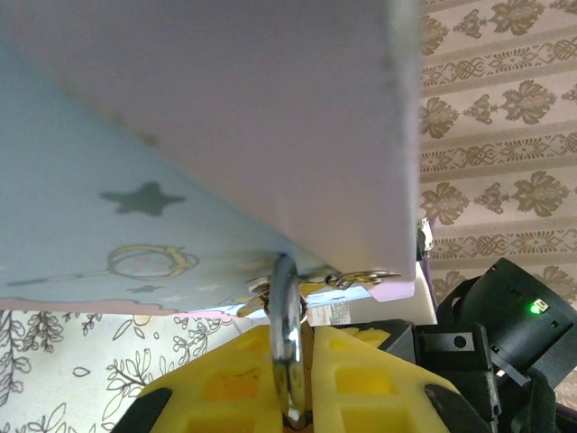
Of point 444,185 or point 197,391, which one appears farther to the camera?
point 444,185

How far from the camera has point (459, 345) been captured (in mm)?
177

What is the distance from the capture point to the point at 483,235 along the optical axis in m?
0.54

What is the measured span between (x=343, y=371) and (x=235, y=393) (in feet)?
0.07

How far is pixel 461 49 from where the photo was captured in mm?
563

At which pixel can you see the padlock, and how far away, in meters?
(287,308), 0.065 meters

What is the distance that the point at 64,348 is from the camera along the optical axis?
0.10 meters

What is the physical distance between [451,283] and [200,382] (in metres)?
0.56

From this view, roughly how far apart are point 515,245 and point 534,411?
37.4 centimetres

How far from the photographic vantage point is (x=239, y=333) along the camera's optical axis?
7.62 inches

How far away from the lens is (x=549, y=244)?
0.51m

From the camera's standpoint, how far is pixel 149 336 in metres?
0.13

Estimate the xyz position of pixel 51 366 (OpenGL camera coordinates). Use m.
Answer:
(-0.063, -0.040, -0.092)

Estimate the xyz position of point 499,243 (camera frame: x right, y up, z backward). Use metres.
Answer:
(0.317, -0.040, -0.532)

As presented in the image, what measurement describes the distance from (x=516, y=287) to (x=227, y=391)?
0.22m

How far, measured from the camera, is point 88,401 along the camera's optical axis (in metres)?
0.10

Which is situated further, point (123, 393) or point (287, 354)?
point (123, 393)

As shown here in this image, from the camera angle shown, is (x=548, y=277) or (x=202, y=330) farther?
(x=548, y=277)
